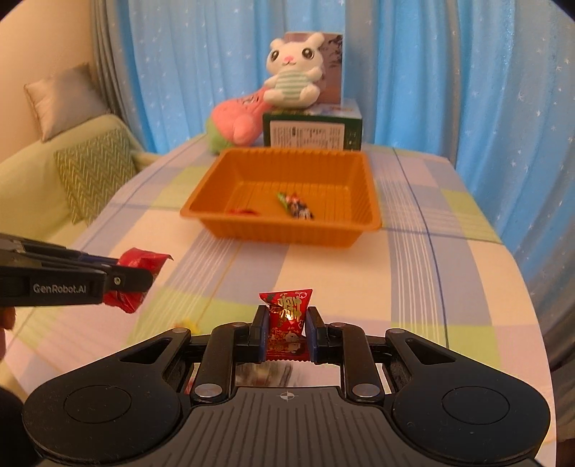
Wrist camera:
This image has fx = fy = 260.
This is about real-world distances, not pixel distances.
[INFO] the spot at pixel (240, 131) distance from the spot at pixel (318, 118): 18 centimeters
[INFO] the spot at pixel (240, 131) z-depth: 55 centimeters
[INFO] the spot at pixel (446, 366) z distance from camera: 6 centimeters
[INFO] the spot at pixel (318, 118) depth from viewpoint: 48 centimeters
[INFO] extra depth of the spot at pixel (285, 41) over the spot at pixel (423, 281): 15 centimeters
[INFO] closest between the spot at pixel (214, 87) and the spot at pixel (366, 272): the spot at pixel (366, 272)
